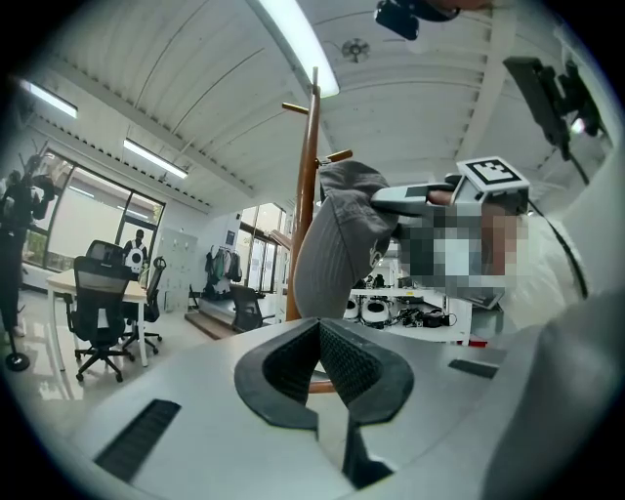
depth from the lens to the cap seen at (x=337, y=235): 14.8 cm
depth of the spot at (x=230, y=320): 230.1 cm
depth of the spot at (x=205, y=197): 316.8 cm
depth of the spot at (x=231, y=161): 204.3 cm
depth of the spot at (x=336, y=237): 14.8 cm
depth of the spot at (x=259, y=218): 471.6 cm
